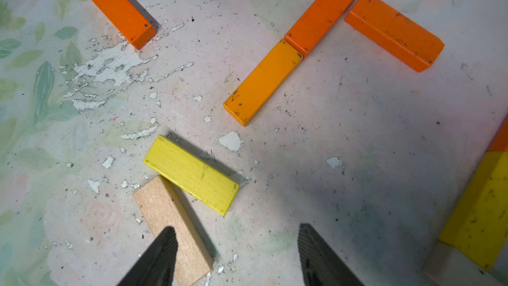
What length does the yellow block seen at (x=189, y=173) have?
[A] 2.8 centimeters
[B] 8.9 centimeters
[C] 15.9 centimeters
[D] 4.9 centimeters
[B]

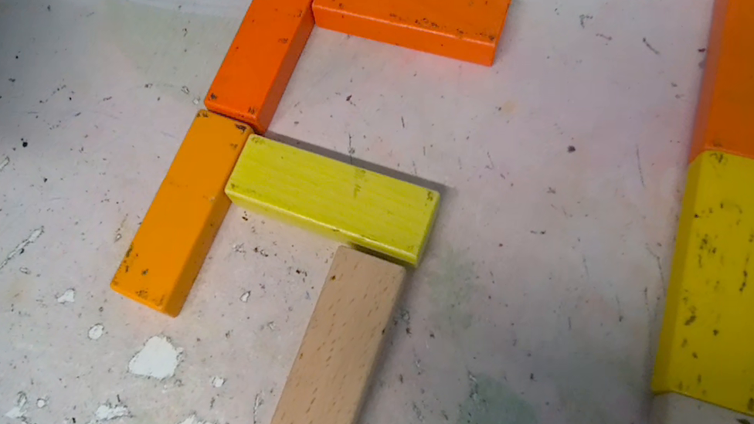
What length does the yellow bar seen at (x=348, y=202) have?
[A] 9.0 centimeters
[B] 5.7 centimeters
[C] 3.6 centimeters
[A]

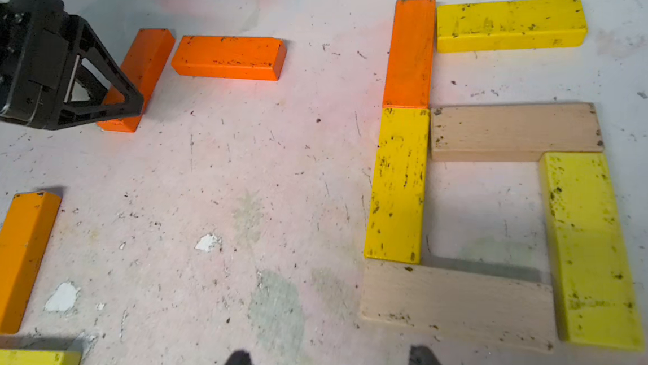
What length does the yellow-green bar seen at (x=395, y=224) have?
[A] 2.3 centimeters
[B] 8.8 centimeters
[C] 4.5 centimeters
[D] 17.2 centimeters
[B]

